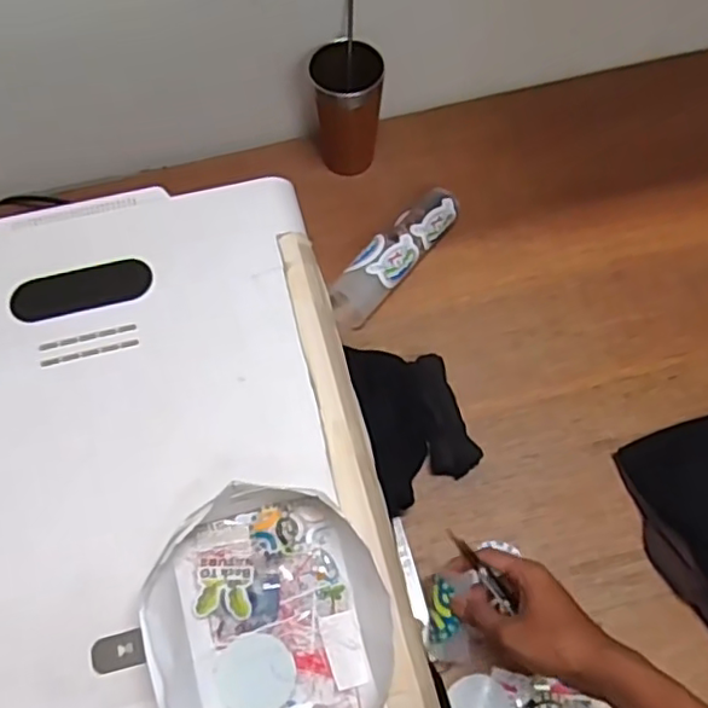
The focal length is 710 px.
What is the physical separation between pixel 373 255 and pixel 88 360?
33.1 cm

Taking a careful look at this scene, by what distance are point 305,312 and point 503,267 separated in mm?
312

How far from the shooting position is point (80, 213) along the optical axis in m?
0.666

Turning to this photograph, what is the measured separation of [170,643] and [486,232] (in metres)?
0.591

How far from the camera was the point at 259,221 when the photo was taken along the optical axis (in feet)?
2.133

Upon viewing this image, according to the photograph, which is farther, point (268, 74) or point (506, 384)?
point (268, 74)

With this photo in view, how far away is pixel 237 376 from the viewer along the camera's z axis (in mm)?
592

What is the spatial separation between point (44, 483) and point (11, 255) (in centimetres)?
21.7

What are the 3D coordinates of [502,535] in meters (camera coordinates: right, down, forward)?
(0.148, 0.182, 0.706)

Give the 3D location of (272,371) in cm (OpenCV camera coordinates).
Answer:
(-6.8, 1.5, 59.3)

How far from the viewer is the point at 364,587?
0.519 m

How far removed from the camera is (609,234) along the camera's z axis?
0.858 metres

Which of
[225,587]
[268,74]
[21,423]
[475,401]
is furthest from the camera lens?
[268,74]

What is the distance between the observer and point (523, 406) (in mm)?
758

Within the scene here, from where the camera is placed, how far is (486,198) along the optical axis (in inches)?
34.70

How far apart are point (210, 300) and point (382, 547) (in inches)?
10.05

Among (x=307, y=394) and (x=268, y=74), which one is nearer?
(x=307, y=394)

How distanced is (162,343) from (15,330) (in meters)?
0.130

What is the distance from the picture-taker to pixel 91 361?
0.600 meters

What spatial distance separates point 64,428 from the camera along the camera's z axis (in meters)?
0.582

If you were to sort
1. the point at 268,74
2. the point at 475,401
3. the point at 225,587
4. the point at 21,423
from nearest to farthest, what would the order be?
the point at 225,587, the point at 21,423, the point at 475,401, the point at 268,74

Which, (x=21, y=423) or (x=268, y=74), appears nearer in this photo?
(x=21, y=423)

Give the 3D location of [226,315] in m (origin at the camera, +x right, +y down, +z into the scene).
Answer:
(-0.110, -0.033, 0.611)
